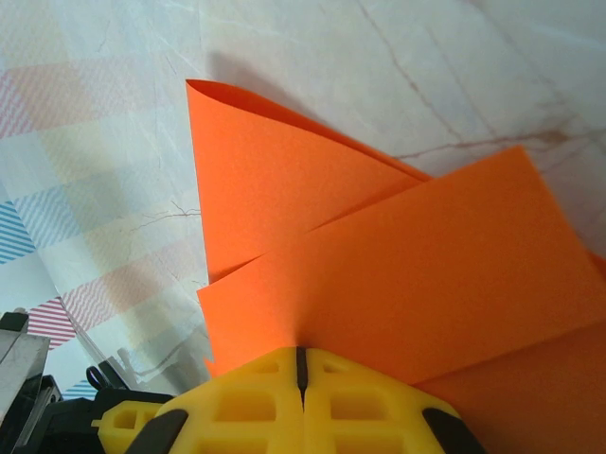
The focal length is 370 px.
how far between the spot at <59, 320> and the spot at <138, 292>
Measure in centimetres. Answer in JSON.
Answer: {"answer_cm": 55.2}
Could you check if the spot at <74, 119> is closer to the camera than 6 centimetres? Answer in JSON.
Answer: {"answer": false}
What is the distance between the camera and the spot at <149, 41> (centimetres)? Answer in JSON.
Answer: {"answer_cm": 8.7}
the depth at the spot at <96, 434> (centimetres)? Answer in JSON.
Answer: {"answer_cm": 16.8}
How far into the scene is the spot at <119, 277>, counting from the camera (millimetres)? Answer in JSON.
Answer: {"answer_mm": 214}
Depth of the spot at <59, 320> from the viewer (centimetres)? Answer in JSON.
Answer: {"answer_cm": 62.6}
